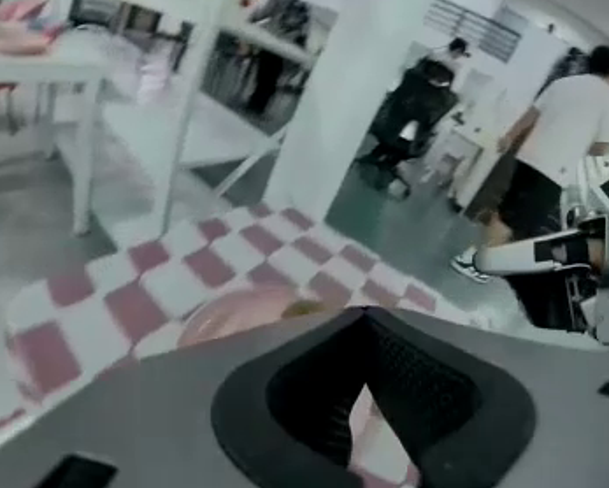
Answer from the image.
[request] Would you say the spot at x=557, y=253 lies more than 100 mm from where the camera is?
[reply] Yes.
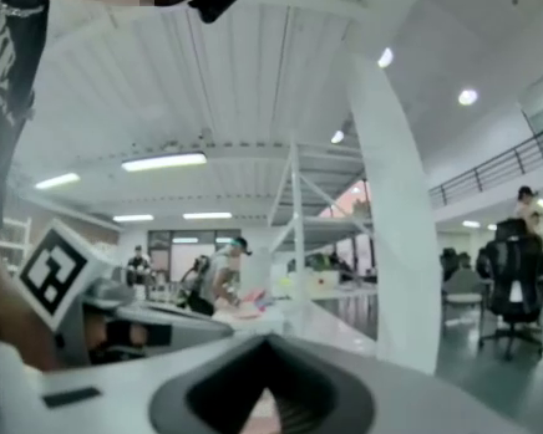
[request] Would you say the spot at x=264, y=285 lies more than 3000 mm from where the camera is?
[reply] Yes.
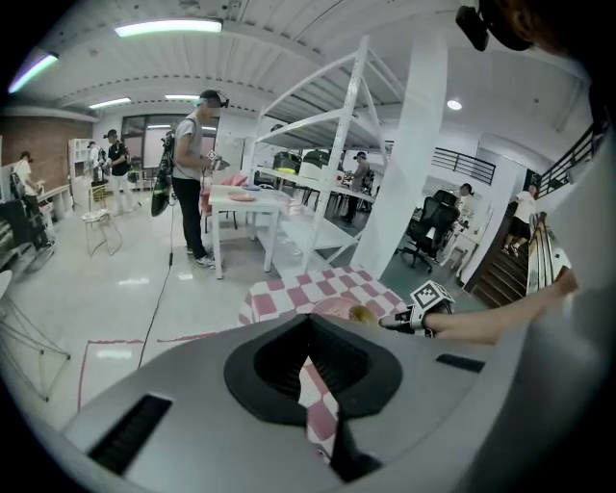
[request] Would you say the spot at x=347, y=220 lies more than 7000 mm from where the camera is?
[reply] No.
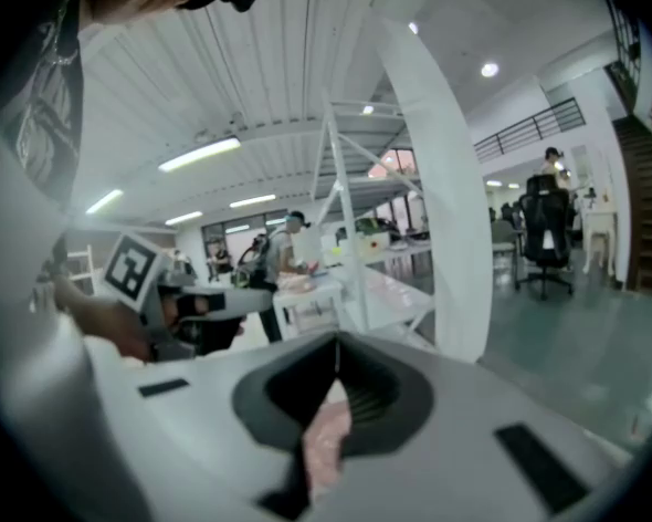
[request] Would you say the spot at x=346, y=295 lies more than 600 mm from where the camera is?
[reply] Yes.
